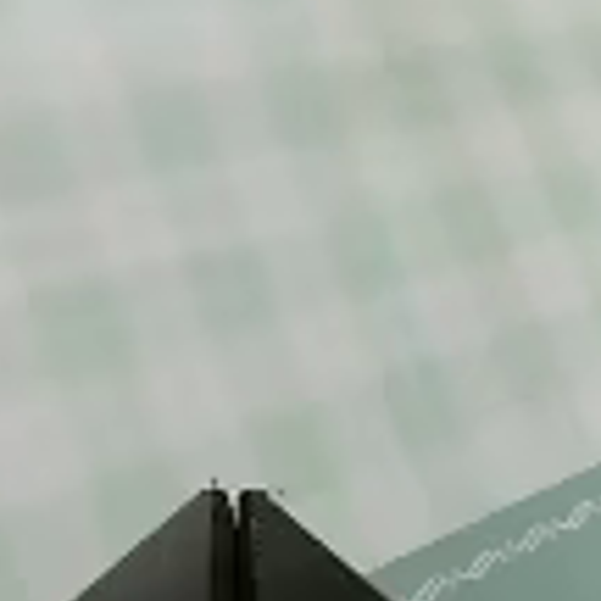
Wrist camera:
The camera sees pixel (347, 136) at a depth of 650 mm.
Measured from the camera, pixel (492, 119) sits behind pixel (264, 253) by 104 mm.
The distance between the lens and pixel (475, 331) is 653 mm.
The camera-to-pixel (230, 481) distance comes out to 550 mm.
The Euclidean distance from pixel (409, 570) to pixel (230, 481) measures 93 mm.
